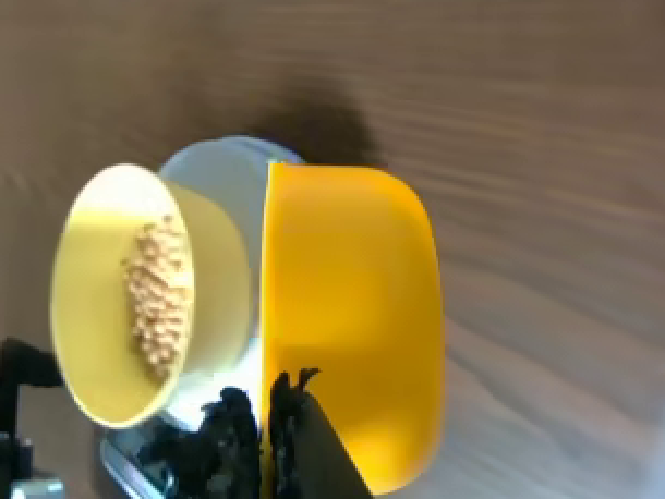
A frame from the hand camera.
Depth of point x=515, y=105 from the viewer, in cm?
28.6 centimeters
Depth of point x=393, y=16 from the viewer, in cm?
32.8 centimeters
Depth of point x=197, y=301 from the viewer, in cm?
28.5 centimeters
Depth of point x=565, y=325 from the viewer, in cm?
26.9 centimeters
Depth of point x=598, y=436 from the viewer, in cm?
26.0 centimeters
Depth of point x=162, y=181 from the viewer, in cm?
29.5 centimeters
